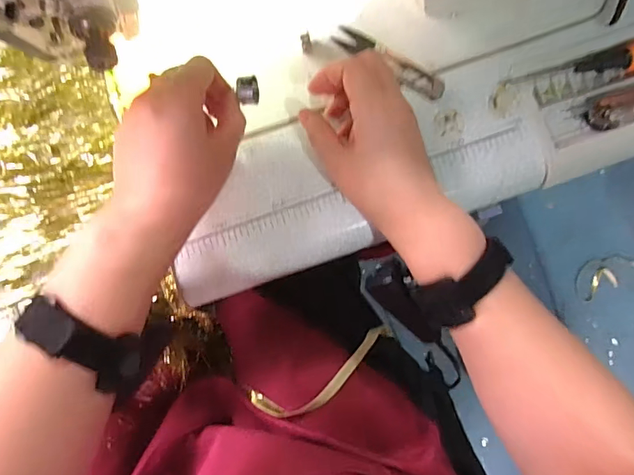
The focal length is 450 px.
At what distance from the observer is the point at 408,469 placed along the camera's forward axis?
422mm

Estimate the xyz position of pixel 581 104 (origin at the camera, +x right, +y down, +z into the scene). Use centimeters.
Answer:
(21.9, -11.0, 37.5)

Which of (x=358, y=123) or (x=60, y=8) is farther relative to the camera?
(x=358, y=123)

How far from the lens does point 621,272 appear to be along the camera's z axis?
104.9cm

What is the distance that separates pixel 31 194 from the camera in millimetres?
368

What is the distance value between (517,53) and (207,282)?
1.032 ft

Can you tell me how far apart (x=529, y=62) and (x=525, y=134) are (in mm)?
61

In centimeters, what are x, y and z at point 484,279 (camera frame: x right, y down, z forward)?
(11.4, 2.9, 30.9)

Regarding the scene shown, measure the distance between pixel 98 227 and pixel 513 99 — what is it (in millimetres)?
324

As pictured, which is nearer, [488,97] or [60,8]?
[60,8]

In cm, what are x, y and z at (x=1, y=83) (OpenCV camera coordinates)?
(-26.4, -12.9, 38.0)

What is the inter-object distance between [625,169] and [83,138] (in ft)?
3.681

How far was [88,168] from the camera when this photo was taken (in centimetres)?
37.4

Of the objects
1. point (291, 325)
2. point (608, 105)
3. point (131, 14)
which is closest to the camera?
point (131, 14)

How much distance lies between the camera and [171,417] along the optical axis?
470 mm

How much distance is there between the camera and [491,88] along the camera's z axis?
370 millimetres

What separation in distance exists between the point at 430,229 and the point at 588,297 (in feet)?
3.042

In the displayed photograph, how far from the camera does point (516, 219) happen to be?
3.351 feet

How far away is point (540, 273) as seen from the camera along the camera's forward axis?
1.035 meters

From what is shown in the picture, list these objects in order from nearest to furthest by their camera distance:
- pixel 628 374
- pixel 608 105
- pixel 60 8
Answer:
pixel 60 8
pixel 608 105
pixel 628 374

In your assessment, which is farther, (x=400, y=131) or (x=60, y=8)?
(x=400, y=131)

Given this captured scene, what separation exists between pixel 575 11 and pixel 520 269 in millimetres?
770

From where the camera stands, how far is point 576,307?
1.042 meters
